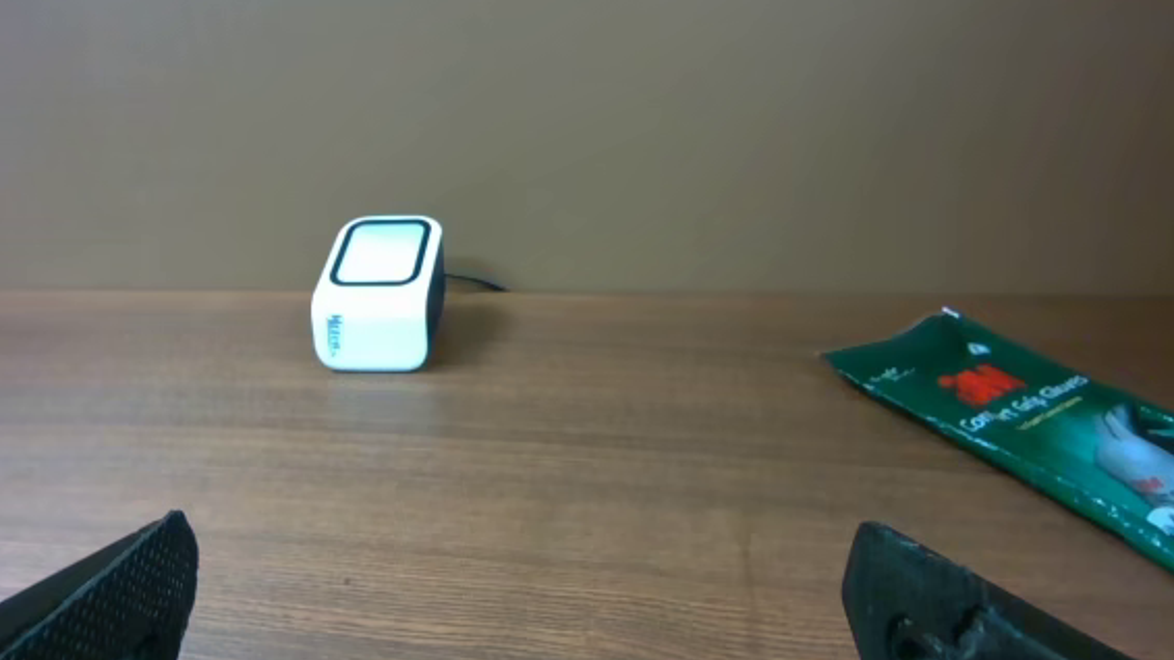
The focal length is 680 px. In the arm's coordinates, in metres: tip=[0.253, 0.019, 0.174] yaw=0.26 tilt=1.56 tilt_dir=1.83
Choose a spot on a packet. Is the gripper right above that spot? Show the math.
Packet: pixel (1073, 434)
Going straight down, the gripper lands: below the image
Gap right in the image ≈ 0.318 m
Gap up in the image ≈ 0.254 m
Image right, in the arm's axes = (cos(yaw), sin(yaw)) = (cos(0.26), sin(0.26)) = (0.966, 0.257)
Image up, in the arm's axes = (-sin(yaw), cos(yaw)) = (-0.257, 0.966)
Move = gap right × image right + gap up × image up = 0.318 × (0.966, 0.257) + 0.254 × (-0.257, 0.966) = (0.242, 0.327) m
Target = tip + move = (0.253, 0.019) + (0.242, 0.327) = (0.495, 0.346) m
Distance to move = √(0.242² + 0.327²) = 0.407 m
Lined up (within 0.02 m)? 0.407 ≥ 0.02, so no
